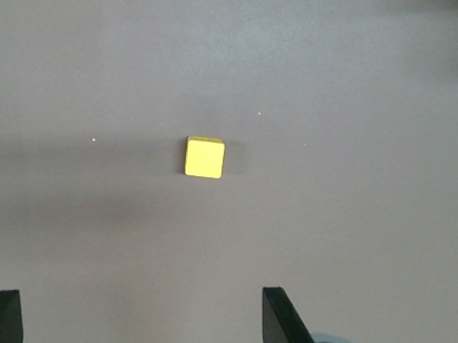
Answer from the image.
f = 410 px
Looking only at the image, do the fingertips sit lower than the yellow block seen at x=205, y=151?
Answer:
Yes.
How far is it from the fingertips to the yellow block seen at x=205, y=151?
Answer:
0.407 m away.
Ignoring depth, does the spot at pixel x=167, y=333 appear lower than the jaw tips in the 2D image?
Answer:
Yes.
